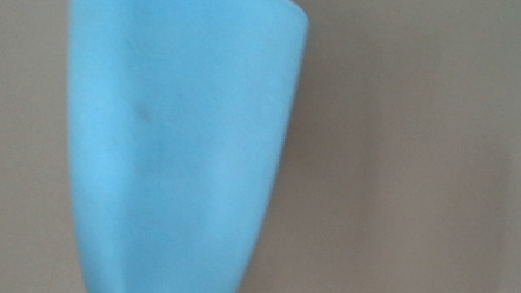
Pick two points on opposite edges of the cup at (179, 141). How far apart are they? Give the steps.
Physical size ~ 11.2 cm
Edges: (68, 136), (281, 147)
Size in pixels = sqrt((281 - 68)**2 + (147 - 136)**2) = 213 px
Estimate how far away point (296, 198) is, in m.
0.504
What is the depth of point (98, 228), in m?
0.233
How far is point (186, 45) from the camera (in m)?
0.209
